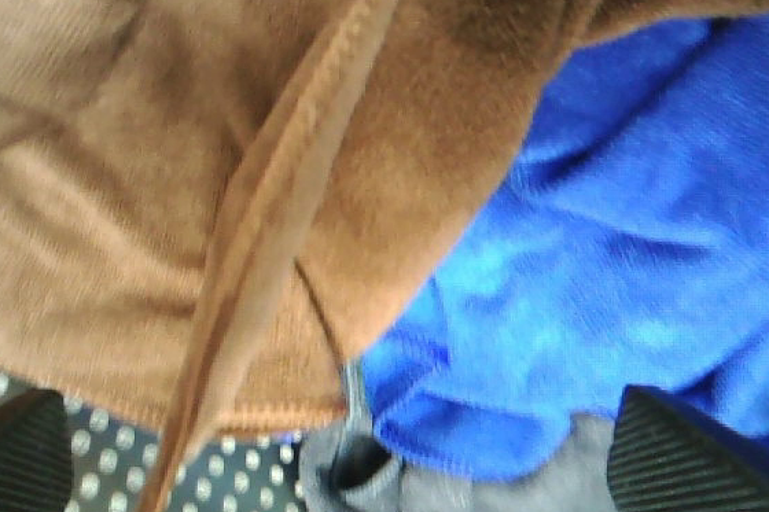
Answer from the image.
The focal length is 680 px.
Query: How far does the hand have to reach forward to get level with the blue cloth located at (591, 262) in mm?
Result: 52 mm
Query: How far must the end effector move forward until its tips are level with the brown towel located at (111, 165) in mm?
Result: 74 mm
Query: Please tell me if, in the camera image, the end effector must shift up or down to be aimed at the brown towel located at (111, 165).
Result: up
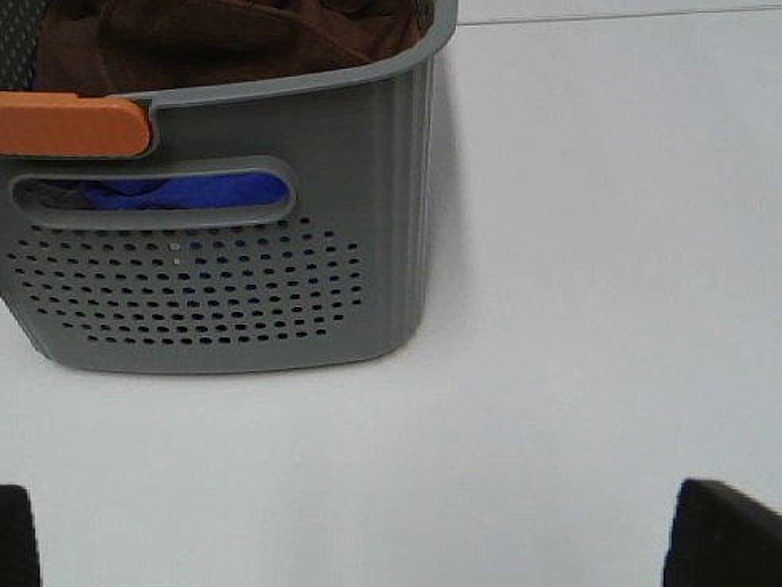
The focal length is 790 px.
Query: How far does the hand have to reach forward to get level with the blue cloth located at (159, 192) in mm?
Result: 247 mm
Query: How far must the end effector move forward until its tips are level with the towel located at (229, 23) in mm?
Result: 394 mm
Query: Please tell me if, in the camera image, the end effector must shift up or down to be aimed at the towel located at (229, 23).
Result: up
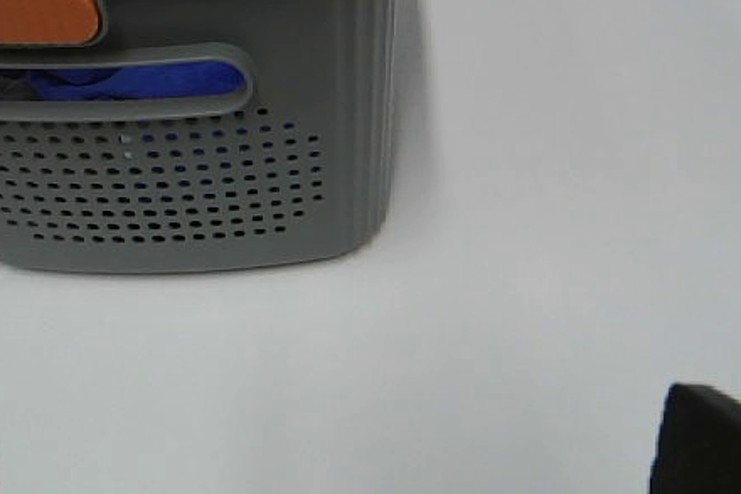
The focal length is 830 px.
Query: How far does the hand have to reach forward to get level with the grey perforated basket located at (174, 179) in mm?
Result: 267 mm
